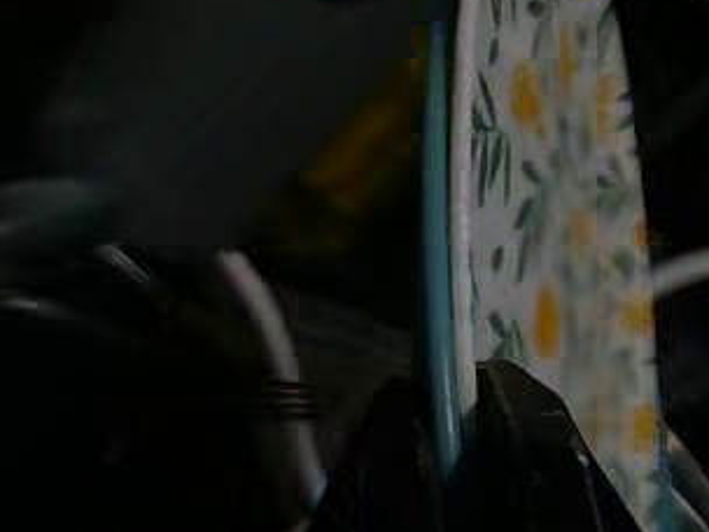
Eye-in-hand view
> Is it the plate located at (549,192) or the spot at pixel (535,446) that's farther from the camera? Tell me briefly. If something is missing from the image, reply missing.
Farther: the plate located at (549,192)
